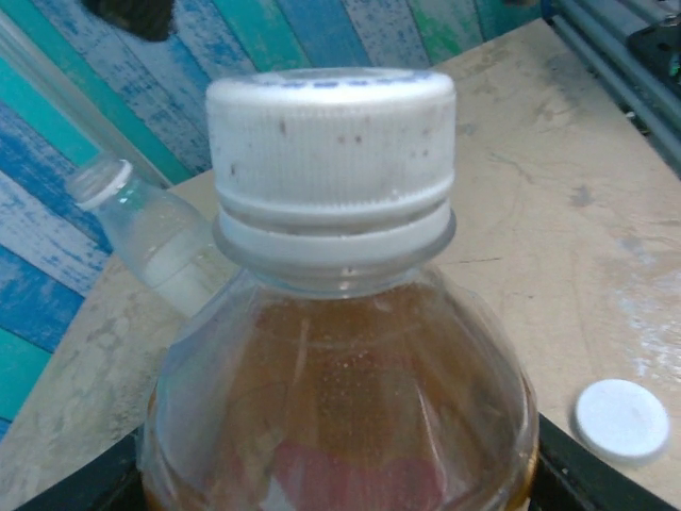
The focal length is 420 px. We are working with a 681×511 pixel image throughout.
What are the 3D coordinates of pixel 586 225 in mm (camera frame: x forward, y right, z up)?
(296, 176, 22)

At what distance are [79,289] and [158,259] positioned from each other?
1.509ft

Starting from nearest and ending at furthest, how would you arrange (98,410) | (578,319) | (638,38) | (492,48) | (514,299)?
1. (578,319)
2. (514,299)
3. (638,38)
4. (98,410)
5. (492,48)

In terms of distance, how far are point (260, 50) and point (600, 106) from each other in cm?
47.6

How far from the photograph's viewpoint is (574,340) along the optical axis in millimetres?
250

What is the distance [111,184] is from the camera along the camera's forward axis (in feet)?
0.81

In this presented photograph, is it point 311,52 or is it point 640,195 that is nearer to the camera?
point 640,195

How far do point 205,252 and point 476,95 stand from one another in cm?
35.9

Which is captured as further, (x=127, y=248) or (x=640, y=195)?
(x=640, y=195)

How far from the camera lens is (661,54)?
35.9cm

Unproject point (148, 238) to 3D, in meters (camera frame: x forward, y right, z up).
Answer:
(0.269, -0.126, 0.011)

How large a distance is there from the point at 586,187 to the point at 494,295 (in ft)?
0.38

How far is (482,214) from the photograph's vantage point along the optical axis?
351mm

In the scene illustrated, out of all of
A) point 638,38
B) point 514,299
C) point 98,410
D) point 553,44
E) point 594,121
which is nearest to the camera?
point 514,299

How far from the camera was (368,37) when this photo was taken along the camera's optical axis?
60.7 centimetres

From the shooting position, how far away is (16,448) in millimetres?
452

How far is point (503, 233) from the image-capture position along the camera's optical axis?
1.075 feet

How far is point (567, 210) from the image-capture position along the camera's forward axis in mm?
313

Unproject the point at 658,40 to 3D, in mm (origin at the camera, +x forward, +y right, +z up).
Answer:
(372, 286, 195)

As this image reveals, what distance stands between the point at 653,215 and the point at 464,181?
6.04 inches

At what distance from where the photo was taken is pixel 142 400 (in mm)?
404

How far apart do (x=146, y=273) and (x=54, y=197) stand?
49.2 cm

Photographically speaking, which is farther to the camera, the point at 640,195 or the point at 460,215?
the point at 460,215
